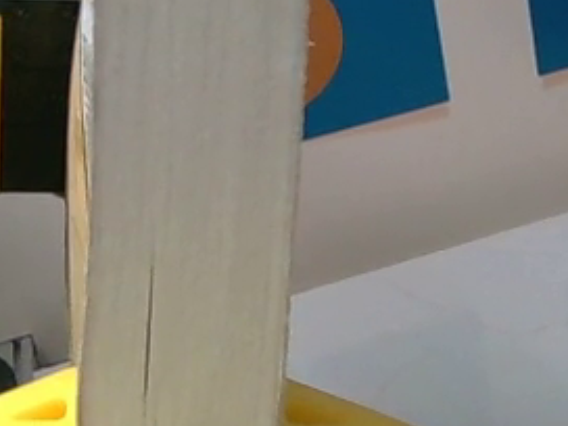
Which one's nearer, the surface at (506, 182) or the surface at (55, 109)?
the surface at (55, 109)
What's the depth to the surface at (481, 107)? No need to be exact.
approximately 92 cm
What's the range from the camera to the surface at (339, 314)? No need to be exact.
approximately 78 cm
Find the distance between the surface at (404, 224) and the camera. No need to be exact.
approximately 93 cm
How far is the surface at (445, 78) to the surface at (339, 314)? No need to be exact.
approximately 29 cm
